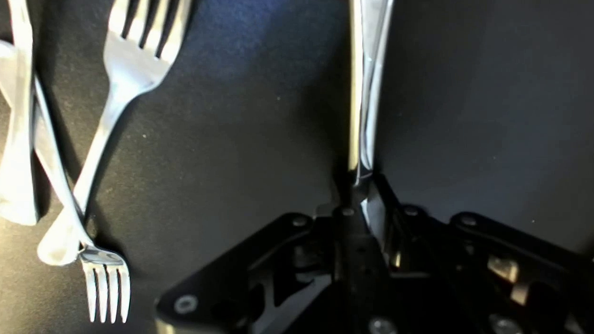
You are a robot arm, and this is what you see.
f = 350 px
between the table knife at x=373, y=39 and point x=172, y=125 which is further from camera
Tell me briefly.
Point x=172, y=125 is further away.
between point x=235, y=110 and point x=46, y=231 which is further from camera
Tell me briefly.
Point x=46, y=231 is further away.
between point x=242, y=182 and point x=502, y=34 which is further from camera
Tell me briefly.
Point x=242, y=182 is further away.
